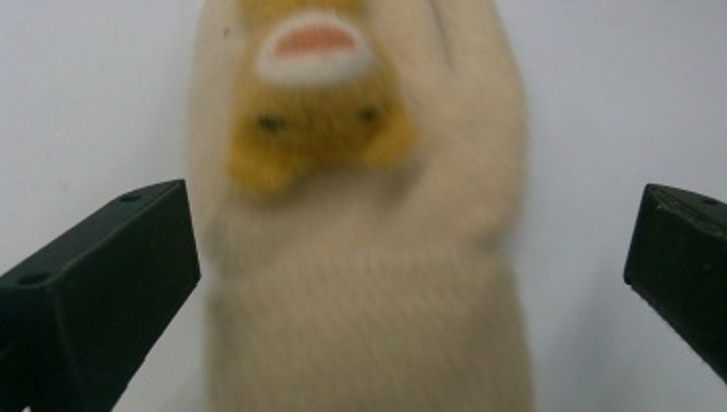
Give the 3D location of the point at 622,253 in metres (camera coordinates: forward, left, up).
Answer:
(0.137, -0.084, -0.015)

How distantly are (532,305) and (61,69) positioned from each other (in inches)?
7.32

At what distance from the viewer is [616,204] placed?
142mm

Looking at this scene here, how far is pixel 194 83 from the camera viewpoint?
0.159 m

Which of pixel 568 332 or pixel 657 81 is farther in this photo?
pixel 657 81

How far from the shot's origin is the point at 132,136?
0.155 m

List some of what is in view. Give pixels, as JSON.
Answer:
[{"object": "cream fleece glove", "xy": [360, 269]}]

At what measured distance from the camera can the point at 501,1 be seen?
17.2cm

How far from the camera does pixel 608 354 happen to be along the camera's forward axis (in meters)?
0.126

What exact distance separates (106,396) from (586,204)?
0.139 metres

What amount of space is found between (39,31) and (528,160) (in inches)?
7.47

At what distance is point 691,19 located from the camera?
0.168m

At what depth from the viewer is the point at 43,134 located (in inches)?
6.14

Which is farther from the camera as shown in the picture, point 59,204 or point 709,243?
point 59,204

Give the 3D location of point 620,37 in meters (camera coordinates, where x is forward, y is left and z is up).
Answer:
(0.165, -0.100, 0.066)

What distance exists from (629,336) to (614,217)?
38 millimetres

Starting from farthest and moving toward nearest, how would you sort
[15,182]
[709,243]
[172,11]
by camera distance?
[172,11]
[15,182]
[709,243]

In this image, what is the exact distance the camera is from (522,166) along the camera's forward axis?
14.4 cm
